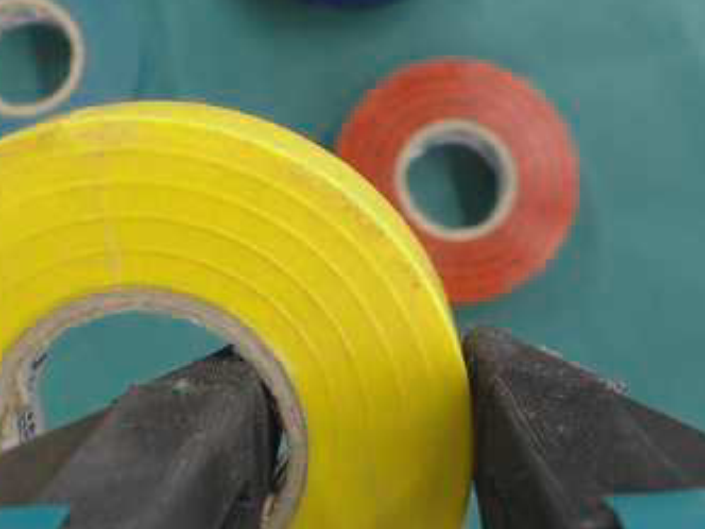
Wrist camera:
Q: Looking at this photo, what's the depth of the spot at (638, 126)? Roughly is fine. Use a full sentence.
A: The distance from the camera to the spot at (638, 126) comes out to 44 cm.
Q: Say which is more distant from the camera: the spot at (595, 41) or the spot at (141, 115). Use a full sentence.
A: In this photo, of the spot at (595, 41) and the spot at (141, 115), the more distant one is the spot at (595, 41).
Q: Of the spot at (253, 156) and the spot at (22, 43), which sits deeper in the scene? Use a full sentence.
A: Comparing the spot at (22, 43) and the spot at (253, 156), the more distant object is the spot at (22, 43).
